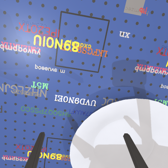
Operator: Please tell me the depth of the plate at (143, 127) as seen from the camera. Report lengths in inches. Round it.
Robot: 7
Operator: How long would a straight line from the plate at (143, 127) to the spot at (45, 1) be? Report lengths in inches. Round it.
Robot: 10
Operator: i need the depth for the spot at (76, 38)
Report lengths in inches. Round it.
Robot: 6
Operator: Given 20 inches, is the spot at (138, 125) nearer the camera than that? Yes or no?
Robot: yes
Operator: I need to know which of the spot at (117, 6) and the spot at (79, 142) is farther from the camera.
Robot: spot at (79, 142)
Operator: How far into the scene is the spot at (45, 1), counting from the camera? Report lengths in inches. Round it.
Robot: 5
